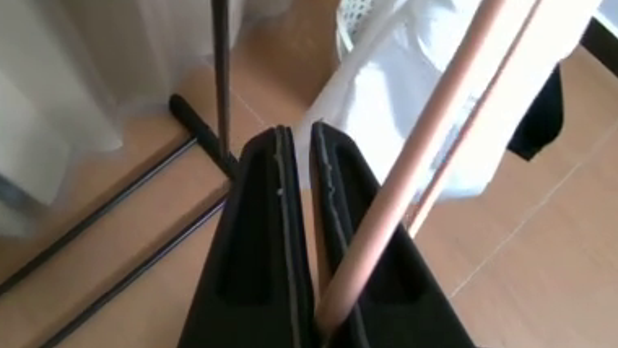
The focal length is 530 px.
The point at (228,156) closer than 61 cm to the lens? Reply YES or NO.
NO.
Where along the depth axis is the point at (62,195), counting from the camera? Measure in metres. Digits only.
1.20
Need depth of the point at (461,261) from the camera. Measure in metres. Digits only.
1.27
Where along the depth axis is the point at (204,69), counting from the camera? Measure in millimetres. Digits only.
1341
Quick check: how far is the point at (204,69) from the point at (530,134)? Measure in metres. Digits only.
0.77
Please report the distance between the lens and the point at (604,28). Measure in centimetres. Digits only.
146
